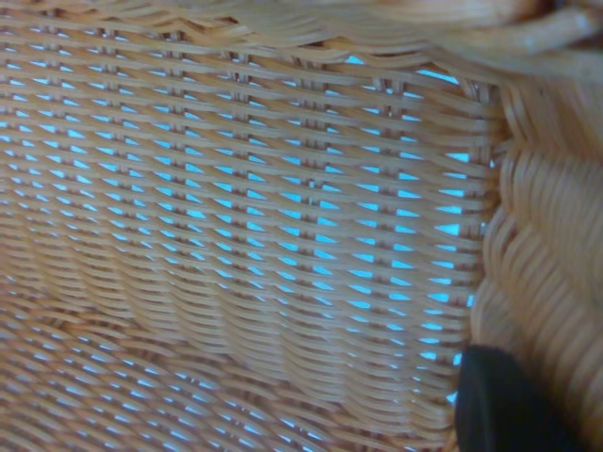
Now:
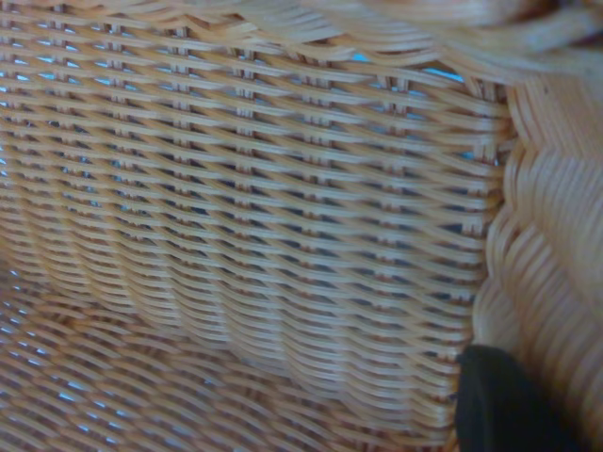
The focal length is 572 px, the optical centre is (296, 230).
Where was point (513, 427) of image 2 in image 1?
on the gripper
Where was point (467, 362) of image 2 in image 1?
on the gripper
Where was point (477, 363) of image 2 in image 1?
on the gripper
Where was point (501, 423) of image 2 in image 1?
on the gripper
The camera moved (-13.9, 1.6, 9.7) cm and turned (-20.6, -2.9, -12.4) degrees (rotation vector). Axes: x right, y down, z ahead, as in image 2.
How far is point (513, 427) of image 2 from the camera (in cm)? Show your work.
Match in image 1: it moves with the camera, so can't triangulate
Estimated depth ≈ 9.0 cm
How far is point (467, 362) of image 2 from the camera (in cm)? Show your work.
Match in image 1: it moves with the camera, so can't triangulate
Estimated depth ≈ 12.0 cm
